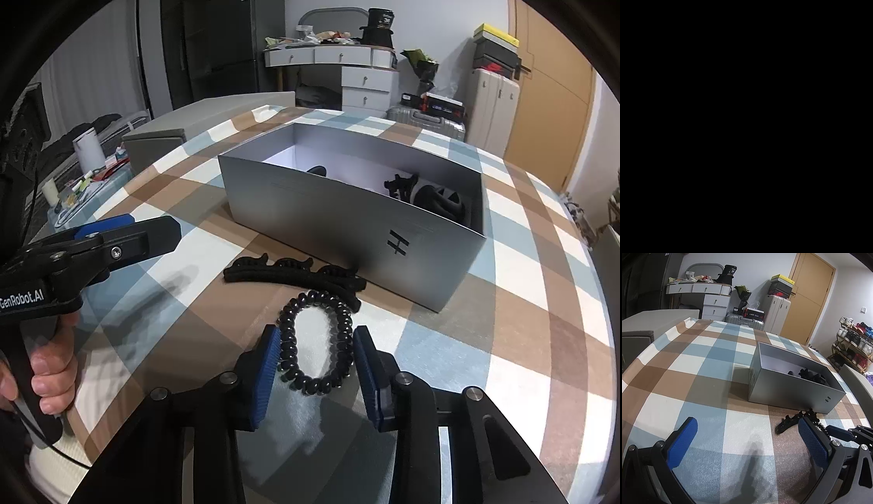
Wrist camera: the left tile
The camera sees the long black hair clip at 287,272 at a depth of 15cm.
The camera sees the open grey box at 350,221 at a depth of 13cm.
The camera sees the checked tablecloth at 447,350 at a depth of 12cm.
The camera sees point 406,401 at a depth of 6cm.
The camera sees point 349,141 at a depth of 20cm.
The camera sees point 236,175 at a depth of 16cm.
